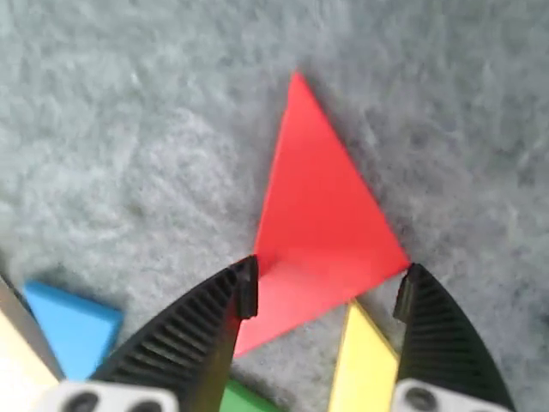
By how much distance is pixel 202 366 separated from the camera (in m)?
0.083

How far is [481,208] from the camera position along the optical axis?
0.401 feet

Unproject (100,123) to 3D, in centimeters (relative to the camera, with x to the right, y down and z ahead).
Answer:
(-5.6, -2.6, 13.0)

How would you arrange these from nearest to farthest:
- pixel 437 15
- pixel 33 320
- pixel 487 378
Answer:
1. pixel 487 378
2. pixel 437 15
3. pixel 33 320

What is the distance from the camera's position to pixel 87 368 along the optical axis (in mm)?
147

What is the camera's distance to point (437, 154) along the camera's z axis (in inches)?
4.73

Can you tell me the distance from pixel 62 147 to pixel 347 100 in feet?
0.318

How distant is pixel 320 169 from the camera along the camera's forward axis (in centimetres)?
12.0

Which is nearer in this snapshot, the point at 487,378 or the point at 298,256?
the point at 487,378

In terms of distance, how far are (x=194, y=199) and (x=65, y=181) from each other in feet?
0.152

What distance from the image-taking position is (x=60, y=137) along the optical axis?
13.3 centimetres

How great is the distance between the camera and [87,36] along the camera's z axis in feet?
0.405

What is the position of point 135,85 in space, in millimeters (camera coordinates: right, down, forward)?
(-43, -37, 125)

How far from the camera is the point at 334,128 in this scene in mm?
122

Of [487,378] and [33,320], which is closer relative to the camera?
[487,378]

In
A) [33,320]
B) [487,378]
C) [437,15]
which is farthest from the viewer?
[33,320]

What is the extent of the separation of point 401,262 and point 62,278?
12.4cm

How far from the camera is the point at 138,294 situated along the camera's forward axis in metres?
0.148

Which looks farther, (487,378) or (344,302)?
(344,302)

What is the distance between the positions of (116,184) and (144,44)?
4.7 cm

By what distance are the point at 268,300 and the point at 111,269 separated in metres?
0.061

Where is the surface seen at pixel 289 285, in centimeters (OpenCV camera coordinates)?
(0.6, 2.8, 13.1)

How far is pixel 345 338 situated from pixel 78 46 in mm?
130
